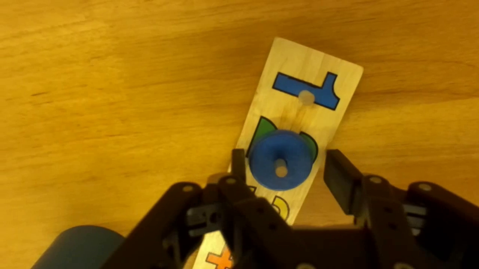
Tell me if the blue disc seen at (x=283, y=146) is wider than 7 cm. no
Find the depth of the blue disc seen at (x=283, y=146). approx. 6.4 in
